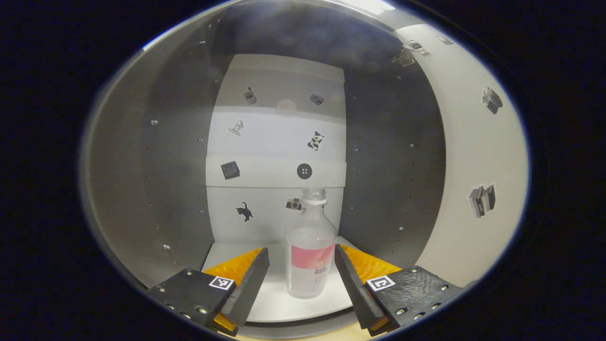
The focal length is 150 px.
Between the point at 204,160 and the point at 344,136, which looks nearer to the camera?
the point at 204,160

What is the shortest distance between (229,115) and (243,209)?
0.847 ft

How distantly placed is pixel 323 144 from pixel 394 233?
0.969 ft

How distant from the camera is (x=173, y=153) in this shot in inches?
5.85

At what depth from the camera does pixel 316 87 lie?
382 millimetres

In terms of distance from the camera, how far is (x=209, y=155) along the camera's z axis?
0.971 ft

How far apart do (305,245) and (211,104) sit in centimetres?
35.8

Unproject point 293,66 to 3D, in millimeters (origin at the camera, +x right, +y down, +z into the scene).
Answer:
(-27, -372, 356)

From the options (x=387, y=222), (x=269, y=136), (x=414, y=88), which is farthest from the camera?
(x=269, y=136)

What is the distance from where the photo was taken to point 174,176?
6.08 inches

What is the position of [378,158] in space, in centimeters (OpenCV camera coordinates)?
(16.1, -3.3, 29.1)

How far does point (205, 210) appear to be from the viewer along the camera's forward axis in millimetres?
273

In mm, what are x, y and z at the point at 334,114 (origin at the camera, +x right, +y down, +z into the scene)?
(92, -190, 400)

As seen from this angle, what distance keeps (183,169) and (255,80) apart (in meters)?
0.32

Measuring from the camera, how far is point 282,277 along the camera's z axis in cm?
21.9

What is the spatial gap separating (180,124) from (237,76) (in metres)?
0.26

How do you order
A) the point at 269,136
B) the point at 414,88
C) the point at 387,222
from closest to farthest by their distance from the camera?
the point at 414,88, the point at 387,222, the point at 269,136

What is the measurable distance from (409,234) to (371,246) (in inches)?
4.48

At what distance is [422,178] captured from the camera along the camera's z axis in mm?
186

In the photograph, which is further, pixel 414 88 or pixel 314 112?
pixel 314 112

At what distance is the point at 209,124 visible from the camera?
0.932ft

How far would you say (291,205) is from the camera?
1.200 feet

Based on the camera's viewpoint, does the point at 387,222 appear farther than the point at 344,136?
No
